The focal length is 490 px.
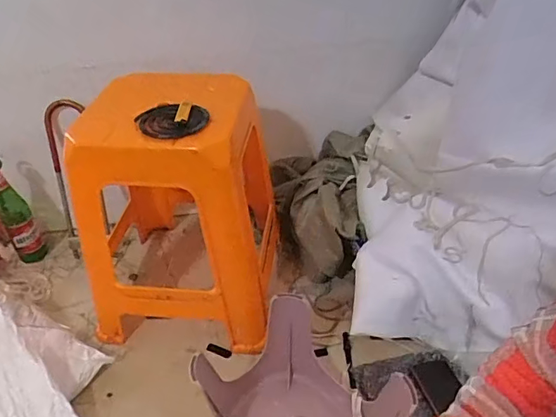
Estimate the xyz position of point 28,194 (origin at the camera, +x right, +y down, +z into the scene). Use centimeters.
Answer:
(-65.7, -3.8, 128.1)

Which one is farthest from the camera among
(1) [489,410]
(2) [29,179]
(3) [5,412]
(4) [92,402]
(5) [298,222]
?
(2) [29,179]

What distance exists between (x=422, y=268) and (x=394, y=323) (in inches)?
5.12

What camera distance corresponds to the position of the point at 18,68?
1.099 meters

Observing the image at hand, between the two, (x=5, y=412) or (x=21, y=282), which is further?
(x=21, y=282)

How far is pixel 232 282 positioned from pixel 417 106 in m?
0.646

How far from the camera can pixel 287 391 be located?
0.959m

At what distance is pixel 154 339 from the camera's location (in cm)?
107.9

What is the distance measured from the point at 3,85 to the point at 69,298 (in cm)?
52.9

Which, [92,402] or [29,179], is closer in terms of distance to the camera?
[92,402]

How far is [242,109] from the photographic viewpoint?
1.004m

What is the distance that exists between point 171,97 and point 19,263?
68.8 centimetres

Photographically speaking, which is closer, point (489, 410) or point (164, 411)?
point (489, 410)

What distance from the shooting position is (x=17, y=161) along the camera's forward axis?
4.014 feet

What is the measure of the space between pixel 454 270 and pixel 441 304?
0.076m

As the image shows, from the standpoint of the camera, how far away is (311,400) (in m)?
0.952

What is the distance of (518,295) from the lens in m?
0.906

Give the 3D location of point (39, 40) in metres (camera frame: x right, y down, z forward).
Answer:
(-0.521, -0.367, 1.062)

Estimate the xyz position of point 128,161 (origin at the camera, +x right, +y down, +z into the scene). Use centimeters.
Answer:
(-24.7, -7.7, 80.5)

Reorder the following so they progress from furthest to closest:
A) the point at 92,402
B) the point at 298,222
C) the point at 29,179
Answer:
the point at 29,179 → the point at 298,222 → the point at 92,402

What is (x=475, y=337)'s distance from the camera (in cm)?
97.4

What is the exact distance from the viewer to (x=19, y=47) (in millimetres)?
1069

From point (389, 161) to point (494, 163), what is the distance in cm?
27.5
